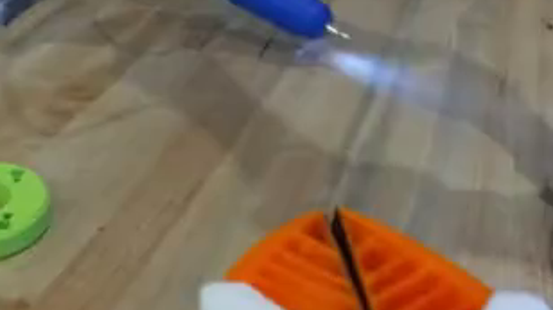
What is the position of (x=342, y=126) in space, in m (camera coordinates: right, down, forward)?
(0.053, -0.024, 0.570)

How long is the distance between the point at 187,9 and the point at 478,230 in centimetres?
43.2

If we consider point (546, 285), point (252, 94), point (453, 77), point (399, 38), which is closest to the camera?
point (546, 285)

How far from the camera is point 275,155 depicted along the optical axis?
20.63 inches

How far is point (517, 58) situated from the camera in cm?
71.3

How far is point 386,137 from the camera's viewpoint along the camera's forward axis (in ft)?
1.85

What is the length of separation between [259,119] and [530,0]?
452 mm

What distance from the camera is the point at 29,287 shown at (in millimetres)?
376

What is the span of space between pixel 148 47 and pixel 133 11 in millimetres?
100

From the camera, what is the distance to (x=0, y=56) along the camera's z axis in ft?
2.05

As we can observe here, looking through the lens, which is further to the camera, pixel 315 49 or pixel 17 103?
pixel 315 49

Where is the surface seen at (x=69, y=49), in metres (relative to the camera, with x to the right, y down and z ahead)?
(-0.210, -0.108, 0.649)

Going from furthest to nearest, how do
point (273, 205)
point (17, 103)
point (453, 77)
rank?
1. point (453, 77)
2. point (17, 103)
3. point (273, 205)

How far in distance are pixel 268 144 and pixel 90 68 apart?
205 mm

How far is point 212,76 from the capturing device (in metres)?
0.63

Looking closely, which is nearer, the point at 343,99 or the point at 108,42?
the point at 343,99

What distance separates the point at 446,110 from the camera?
0.61 m

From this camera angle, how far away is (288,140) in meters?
0.54

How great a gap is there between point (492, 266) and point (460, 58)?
0.32m

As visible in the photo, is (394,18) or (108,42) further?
(394,18)

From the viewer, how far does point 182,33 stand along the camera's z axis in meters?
0.70

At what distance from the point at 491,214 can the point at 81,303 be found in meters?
0.29

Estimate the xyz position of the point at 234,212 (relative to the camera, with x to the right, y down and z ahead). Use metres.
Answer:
(-0.030, 0.040, 0.458)
